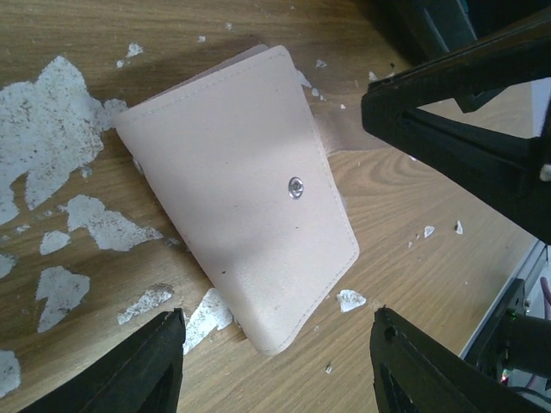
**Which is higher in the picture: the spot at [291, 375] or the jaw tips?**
The jaw tips

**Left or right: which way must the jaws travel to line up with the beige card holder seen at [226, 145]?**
left

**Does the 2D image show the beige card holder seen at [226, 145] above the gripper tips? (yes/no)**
Yes

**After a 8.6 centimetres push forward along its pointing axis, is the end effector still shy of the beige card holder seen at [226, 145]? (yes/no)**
No

